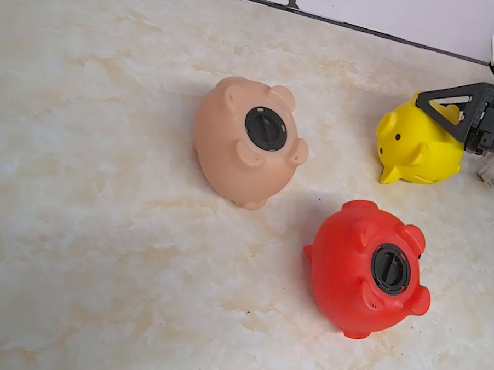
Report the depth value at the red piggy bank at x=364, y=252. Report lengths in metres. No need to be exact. 0.32 metres
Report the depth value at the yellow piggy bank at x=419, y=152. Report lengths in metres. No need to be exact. 0.45 metres
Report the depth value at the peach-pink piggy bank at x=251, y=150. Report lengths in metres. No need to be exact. 0.33 metres
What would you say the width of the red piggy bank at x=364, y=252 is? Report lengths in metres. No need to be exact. 0.11 metres
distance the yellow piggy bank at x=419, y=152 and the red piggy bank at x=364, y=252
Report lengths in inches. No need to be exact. 7 inches
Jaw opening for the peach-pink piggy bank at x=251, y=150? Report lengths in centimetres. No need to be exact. 12 centimetres
